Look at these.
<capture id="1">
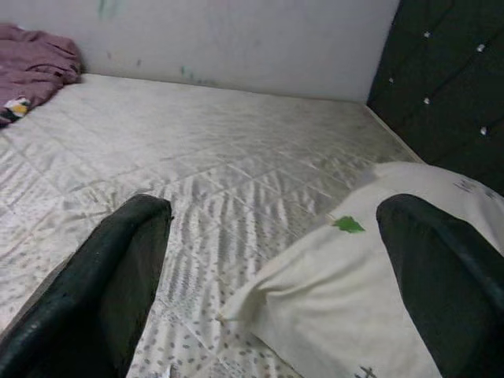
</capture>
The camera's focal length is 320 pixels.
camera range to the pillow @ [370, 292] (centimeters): 37.0
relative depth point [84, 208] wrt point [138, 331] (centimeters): 55.6
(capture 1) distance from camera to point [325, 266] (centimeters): 39.5
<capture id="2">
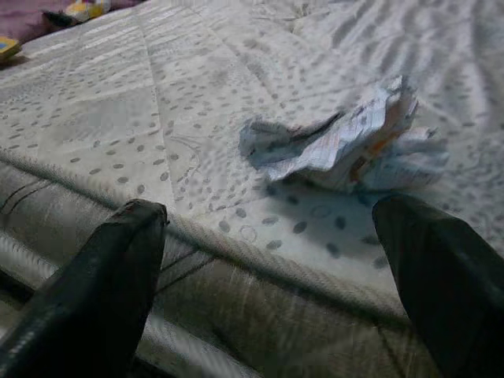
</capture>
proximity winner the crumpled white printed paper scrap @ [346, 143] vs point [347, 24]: crumpled white printed paper scrap @ [346, 143]
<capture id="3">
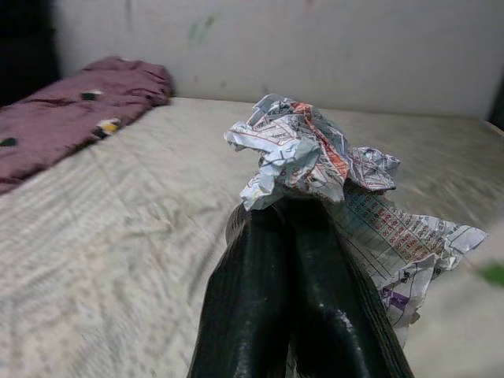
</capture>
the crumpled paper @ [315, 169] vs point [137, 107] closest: crumpled paper @ [315, 169]
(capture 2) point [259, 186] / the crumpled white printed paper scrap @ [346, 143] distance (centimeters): 7.2
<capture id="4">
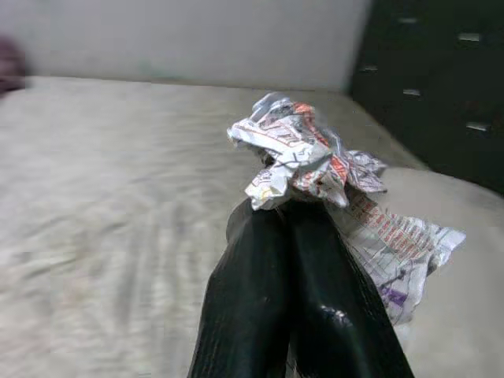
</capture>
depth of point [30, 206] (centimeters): 60.9
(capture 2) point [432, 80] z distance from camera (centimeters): 26.5
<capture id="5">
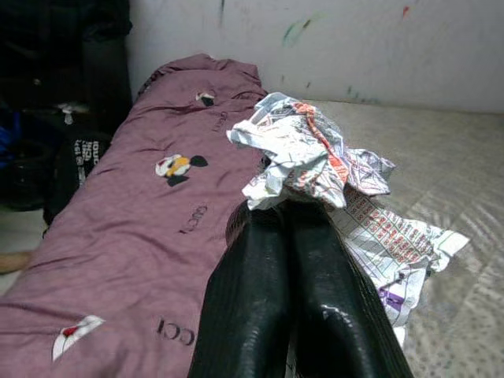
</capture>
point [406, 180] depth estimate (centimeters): 86.0
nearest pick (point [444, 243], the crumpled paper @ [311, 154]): crumpled paper @ [311, 154]
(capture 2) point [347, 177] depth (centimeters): 16.2
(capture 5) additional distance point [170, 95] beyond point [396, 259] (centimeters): 95.7
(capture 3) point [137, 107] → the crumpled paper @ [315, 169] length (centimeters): 115.1
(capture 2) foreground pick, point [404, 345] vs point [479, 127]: point [404, 345]
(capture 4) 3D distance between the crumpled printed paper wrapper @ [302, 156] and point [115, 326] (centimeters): 45.8
